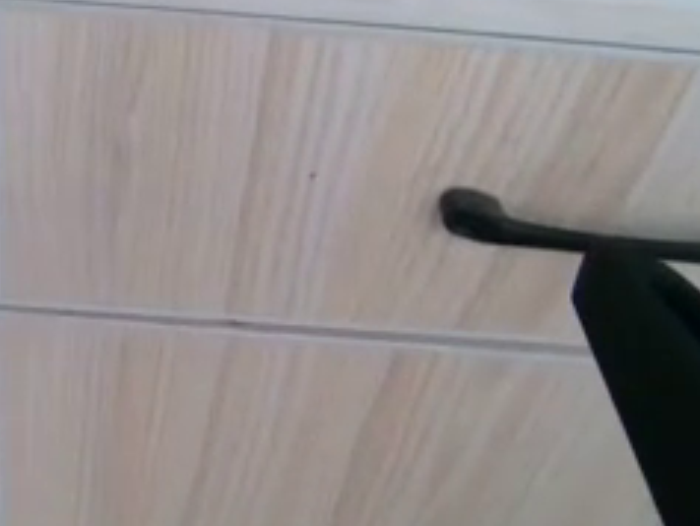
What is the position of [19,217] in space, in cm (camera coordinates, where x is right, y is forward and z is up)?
(-11.5, 32.9, 1.7)

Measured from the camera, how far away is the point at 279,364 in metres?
0.396

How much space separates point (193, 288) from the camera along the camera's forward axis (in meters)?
0.363

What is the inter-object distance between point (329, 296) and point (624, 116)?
11.6cm

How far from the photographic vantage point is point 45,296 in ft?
1.165

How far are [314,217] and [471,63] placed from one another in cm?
7.3

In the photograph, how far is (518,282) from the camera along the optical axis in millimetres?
382

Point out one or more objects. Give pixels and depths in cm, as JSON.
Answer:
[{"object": "black drawer handle", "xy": [544, 231], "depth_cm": 34.6}]

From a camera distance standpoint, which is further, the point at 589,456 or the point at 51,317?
the point at 589,456

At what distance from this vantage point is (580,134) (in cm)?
34.1

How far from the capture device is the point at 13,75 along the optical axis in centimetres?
29.4

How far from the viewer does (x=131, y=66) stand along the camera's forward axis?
299mm

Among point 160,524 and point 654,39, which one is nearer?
point 654,39

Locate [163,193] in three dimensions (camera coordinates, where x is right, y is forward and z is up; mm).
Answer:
(-64, 333, 24)

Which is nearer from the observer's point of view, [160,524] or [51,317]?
[51,317]

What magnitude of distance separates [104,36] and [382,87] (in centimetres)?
8.8

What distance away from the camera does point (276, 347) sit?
1.278 feet

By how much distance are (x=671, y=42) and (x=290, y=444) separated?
0.715 feet
